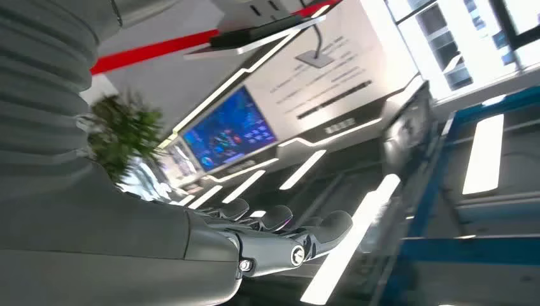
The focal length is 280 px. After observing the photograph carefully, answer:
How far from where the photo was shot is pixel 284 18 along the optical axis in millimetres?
885
